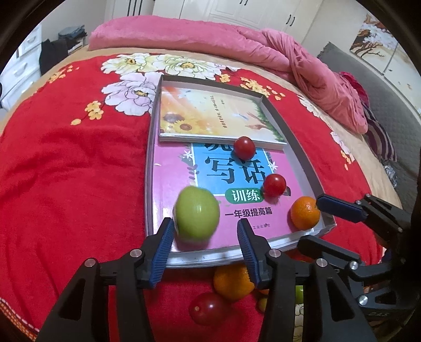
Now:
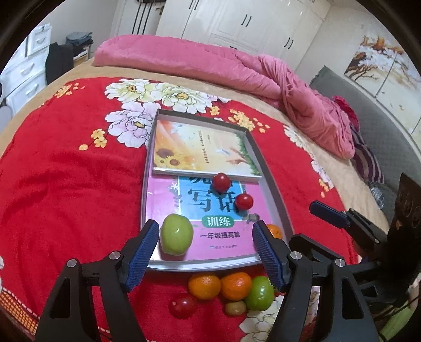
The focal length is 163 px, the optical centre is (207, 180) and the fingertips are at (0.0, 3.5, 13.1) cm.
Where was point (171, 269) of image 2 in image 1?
[190, 262]
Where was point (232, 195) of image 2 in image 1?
[257, 163]
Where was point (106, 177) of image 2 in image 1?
[102, 152]
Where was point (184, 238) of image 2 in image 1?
[208, 217]
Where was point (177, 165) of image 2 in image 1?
[189, 129]
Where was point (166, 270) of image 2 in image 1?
[185, 264]
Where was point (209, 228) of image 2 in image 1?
[235, 204]
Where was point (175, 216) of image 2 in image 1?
[194, 189]
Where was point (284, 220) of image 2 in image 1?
[317, 193]
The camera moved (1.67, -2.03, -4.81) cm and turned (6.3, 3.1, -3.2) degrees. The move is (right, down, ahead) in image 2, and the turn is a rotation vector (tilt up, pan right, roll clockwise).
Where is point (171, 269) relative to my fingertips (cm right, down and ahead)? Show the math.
Same point in image 1: (190, 262)
Lens distortion: too large to triangulate
Depth by eye ≈ 14.4 cm
Right of the camera ≈ -3.6 cm
Down from the camera ≈ 9.0 cm
Offset = (right, down, depth) - fingertips = (-3.6, 9.0, 14.4) - (0.0, 3.5, 13.1) = (-3.6, 5.5, 1.3) cm
Between the fingers? no
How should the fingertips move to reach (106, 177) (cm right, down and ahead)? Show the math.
Same point in image 1: (102, 152)
Lens distortion: too large to triangulate
Depth by eye ≈ 21.1 cm
Right of the camera ≈ -15.1 cm
Down from the camera ≈ -0.4 cm
Offset = (right, down, depth) - fingertips = (-15.1, -0.4, 21.1) - (0.0, 3.5, 13.1) = (-15.1, -3.9, 8.0) cm
Between the fingers? no
